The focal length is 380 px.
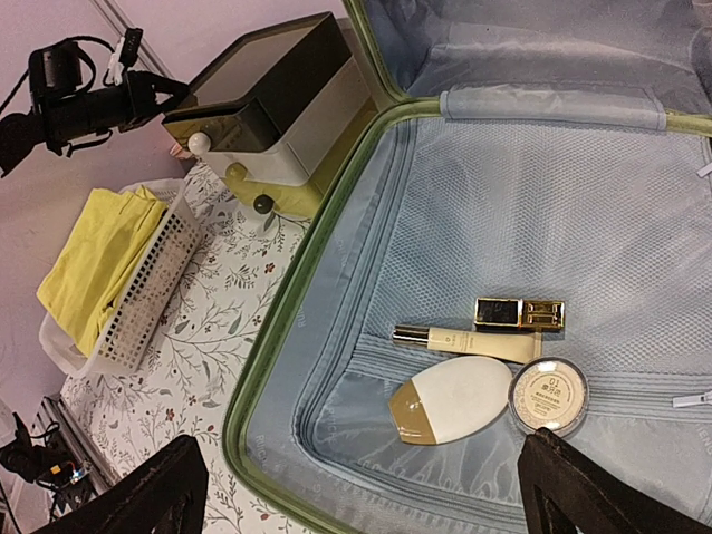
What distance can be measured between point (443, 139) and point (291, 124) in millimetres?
180

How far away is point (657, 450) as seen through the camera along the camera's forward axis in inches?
7.22

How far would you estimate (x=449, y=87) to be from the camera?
0.413m

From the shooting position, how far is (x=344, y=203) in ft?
1.207

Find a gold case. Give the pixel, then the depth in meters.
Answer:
[520, 314], 0.281 meters

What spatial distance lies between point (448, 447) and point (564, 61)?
1.429 feet

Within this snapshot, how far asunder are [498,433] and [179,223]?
1.669 ft

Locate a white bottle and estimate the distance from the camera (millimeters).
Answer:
[448,401], 267 millimeters

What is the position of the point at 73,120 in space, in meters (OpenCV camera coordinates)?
(-0.343, -0.176, 0.348)

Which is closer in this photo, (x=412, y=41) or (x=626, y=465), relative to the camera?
(x=626, y=465)

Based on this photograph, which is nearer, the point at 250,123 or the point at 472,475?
the point at 472,475

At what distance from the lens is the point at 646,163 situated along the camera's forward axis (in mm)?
274

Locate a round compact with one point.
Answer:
(548, 394)

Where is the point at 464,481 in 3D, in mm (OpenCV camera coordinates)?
(76, 150, 231)

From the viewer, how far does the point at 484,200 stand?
1.132 feet

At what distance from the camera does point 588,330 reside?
0.266 meters

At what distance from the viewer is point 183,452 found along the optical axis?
84 millimetres

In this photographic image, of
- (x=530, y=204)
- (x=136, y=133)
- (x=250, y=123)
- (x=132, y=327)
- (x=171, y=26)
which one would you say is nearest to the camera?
(x=530, y=204)

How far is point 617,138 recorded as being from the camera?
0.961 ft

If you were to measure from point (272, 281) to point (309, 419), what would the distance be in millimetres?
250

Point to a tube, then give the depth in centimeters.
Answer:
(462, 343), 29.3 centimeters
